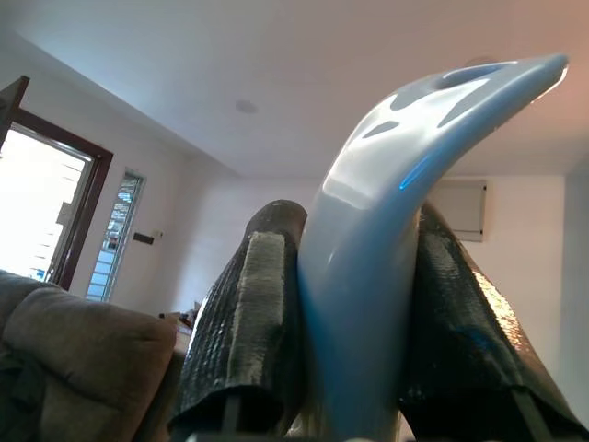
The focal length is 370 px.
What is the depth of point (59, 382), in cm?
83.3
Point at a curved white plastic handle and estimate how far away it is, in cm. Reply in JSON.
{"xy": [356, 255], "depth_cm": 5.8}
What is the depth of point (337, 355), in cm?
6.0
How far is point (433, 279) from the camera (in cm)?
6.0
